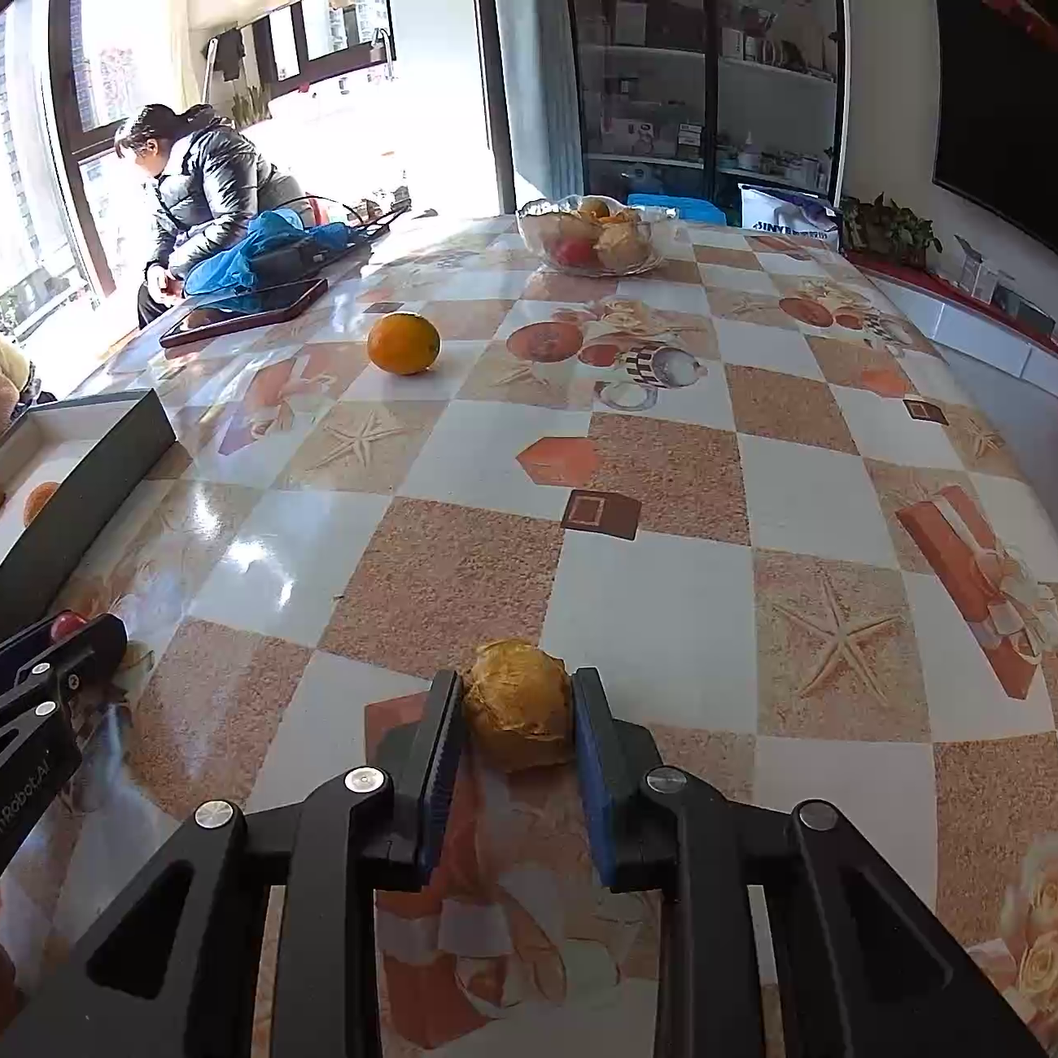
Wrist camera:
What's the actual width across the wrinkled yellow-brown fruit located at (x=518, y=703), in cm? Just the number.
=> 2.3
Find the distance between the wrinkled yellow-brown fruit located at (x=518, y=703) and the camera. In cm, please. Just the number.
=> 10.1
